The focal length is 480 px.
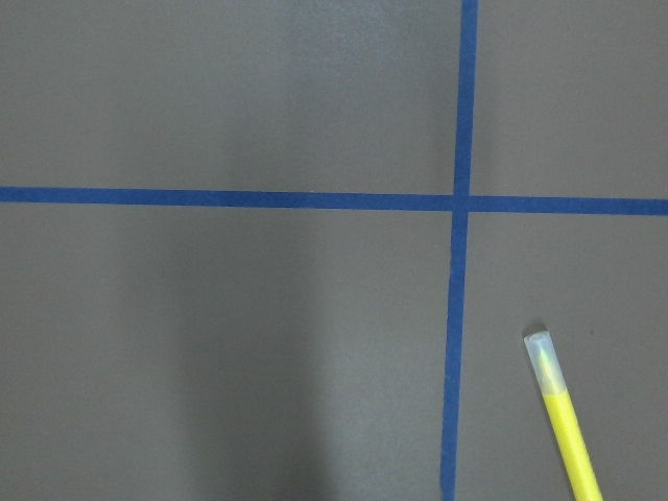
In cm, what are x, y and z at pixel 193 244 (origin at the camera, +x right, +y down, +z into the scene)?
(-9.1, -0.3, 31.2)

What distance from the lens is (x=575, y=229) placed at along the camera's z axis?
303mm

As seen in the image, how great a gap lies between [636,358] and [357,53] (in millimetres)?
262

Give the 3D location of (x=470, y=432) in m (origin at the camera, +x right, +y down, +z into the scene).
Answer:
(0.088, 0.120, 0.313)

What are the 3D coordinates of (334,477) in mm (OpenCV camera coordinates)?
(0, 151, 318)

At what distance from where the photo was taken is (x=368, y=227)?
30.7 centimetres

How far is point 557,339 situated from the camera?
1.009 feet

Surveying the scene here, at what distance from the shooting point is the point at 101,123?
30.9 centimetres

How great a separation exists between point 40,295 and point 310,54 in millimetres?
236

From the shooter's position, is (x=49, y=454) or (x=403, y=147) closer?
(x=403, y=147)

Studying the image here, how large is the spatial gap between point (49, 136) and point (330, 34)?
0.19 meters

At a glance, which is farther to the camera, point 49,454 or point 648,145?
point 49,454

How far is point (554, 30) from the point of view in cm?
29.6

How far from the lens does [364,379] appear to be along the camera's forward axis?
313 mm

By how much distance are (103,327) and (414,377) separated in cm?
20.7

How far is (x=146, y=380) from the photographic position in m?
0.32

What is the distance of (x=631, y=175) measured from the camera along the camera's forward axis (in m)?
0.30

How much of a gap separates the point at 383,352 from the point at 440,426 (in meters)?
0.06

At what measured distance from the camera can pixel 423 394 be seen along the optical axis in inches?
12.31

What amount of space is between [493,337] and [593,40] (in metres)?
0.20
